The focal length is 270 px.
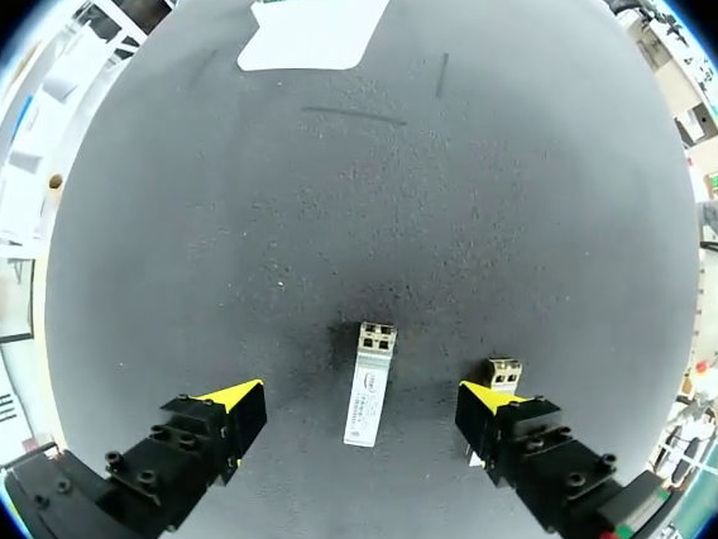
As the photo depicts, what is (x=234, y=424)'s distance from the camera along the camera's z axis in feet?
0.23

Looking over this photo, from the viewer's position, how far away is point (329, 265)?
115 mm

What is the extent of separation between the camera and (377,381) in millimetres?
102

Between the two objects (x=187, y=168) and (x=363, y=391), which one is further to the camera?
(x=187, y=168)

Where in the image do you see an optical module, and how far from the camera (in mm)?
(368, 384), 102 mm

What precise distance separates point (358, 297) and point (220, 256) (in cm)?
7.0

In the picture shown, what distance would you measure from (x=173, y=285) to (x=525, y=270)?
0.592 feet

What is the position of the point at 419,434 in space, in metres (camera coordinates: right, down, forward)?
(0.029, 0.078, 0.107)

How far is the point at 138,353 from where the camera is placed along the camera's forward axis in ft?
0.39

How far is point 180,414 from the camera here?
57mm

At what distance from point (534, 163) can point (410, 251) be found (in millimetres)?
87

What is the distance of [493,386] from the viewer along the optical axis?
0.10m

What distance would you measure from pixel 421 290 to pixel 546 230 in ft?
0.24

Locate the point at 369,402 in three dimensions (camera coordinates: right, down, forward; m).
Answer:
(0.005, 0.056, 0.102)

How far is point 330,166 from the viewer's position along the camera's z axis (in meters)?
0.12

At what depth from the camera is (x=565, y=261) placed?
0.11 m

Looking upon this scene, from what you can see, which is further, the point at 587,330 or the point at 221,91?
the point at 221,91
